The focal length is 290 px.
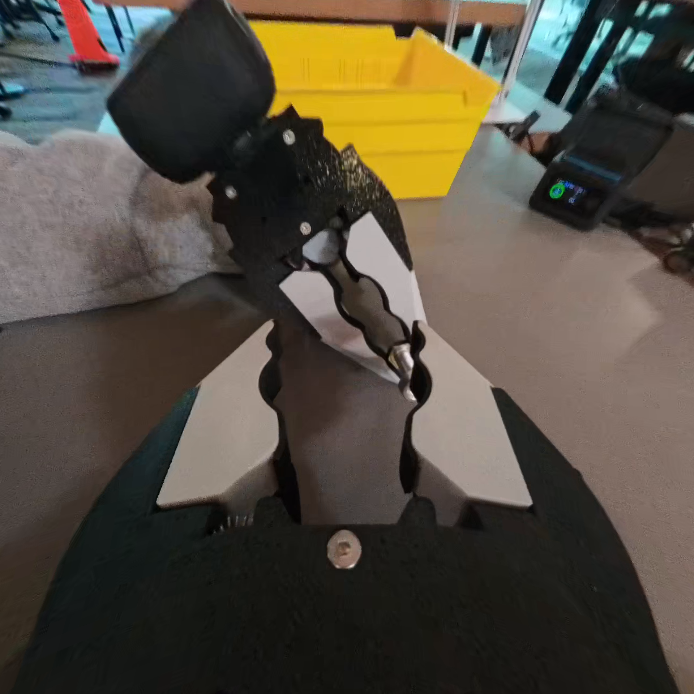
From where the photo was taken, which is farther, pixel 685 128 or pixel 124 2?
pixel 124 2

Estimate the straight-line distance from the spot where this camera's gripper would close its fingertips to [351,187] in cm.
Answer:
7.1

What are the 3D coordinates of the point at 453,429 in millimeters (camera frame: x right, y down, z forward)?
(28, 22, 77)

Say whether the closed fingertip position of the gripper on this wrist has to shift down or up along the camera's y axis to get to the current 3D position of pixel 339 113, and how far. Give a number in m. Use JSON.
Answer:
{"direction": "up", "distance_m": 0.182}

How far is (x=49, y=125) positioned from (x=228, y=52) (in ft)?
9.26

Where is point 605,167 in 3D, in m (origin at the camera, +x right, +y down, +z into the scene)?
(0.260, -0.181, 0.293)

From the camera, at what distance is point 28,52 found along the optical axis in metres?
2.55

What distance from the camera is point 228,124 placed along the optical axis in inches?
3.09

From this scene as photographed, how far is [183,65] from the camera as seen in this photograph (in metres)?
0.07

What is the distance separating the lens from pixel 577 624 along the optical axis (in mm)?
42

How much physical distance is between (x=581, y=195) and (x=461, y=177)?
0.443 feet

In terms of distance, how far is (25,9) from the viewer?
280.1cm

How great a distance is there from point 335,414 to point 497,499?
5.31 inches

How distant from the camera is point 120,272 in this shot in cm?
20.4

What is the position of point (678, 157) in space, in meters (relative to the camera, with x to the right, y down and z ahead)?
(0.407, -0.234, 0.358)

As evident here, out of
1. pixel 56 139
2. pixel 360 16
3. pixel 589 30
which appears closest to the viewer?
pixel 56 139

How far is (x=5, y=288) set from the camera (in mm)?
194

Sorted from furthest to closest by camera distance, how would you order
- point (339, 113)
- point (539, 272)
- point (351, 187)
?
1. point (539, 272)
2. point (339, 113)
3. point (351, 187)

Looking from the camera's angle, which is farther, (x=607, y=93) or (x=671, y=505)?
(x=607, y=93)

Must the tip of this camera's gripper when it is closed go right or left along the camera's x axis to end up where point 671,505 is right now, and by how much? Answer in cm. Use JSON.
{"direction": "right", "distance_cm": 19.0}

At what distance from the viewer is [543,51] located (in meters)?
3.47

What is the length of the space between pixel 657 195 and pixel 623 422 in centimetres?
35.5

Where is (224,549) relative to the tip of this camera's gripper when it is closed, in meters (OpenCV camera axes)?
(-0.021, 0.048, -0.103)

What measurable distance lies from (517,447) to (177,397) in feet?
0.63

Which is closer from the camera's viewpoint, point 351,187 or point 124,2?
point 351,187

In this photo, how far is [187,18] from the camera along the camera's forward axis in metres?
0.07

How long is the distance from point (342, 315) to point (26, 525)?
0.641ft
